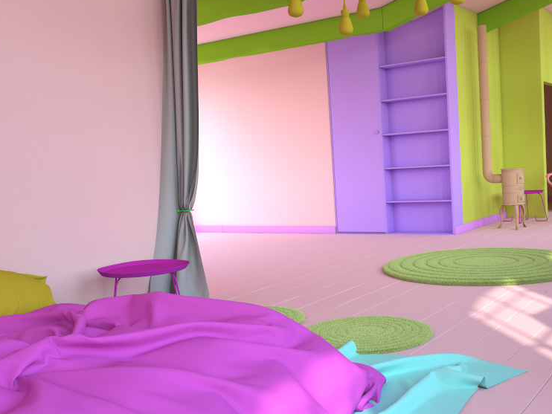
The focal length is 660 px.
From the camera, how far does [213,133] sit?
11010 millimetres

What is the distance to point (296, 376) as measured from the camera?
263 cm

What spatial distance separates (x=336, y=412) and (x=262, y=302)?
2.63 metres

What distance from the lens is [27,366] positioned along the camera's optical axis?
232cm

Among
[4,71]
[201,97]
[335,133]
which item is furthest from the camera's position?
[201,97]

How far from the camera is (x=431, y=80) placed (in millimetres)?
8895

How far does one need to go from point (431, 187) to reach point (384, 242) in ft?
4.15

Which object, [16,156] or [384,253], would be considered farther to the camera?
[384,253]

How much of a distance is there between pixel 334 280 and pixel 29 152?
2835 millimetres

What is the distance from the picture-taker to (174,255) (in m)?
5.22

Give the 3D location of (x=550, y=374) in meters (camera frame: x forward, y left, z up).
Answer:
(3.05, -1.30, -0.80)

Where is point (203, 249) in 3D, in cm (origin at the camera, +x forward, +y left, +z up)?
(890, 97, -57)

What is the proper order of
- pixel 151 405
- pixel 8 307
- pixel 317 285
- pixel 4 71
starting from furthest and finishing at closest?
pixel 317 285, pixel 4 71, pixel 8 307, pixel 151 405

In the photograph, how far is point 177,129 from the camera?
5.13 metres

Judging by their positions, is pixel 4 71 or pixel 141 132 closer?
pixel 4 71

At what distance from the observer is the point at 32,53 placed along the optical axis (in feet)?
14.1

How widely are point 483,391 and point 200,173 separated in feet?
28.7

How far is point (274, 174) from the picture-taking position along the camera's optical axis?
1033 centimetres

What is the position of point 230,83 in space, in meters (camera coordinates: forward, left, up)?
(10.70, 0.72, 1.99)

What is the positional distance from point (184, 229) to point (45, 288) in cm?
151

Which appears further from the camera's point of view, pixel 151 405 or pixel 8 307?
pixel 8 307

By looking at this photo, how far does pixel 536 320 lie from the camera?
404 cm

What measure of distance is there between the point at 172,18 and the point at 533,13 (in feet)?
22.6
